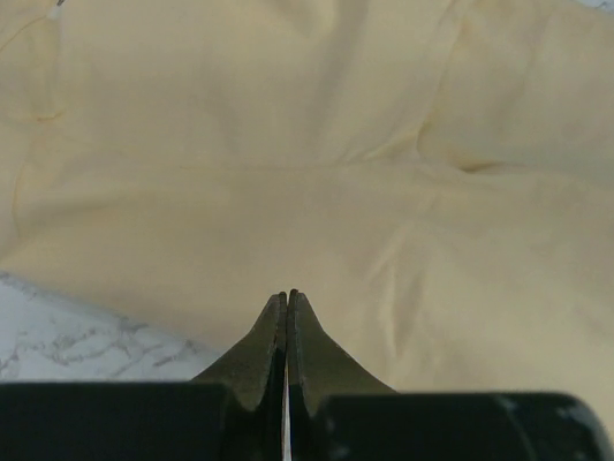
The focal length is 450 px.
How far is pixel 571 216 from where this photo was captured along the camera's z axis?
220mm

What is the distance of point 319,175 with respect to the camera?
232 millimetres

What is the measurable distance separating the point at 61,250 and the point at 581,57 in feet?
0.951

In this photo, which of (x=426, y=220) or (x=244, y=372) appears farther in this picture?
(x=426, y=220)

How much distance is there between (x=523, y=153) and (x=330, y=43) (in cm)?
11.5

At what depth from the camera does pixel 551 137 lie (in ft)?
0.763

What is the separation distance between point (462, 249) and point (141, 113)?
18.2cm

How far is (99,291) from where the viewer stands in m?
0.234

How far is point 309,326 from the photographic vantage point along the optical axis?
0.111 meters

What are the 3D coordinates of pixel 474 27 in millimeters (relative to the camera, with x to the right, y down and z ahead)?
(87, -106, 242)

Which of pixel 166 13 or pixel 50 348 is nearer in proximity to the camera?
pixel 50 348

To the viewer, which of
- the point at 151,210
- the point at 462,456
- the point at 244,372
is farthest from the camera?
the point at 151,210

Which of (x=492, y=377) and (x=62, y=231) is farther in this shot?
(x=62, y=231)

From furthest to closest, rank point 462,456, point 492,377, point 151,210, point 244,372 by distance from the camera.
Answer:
1. point 151,210
2. point 492,377
3. point 244,372
4. point 462,456

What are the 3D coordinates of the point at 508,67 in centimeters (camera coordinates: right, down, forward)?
(10.4, -8.4, 23.8)

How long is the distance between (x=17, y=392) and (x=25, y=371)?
0.797ft

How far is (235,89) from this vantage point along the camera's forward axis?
0.244 meters

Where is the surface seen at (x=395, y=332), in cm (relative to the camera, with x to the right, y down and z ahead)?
(4.4, 5.0, 22.3)

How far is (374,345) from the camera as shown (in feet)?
0.731

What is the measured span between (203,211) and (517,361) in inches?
6.73

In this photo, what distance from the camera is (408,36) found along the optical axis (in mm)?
243

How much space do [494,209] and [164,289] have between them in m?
0.170

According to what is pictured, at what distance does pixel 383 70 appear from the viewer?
241mm
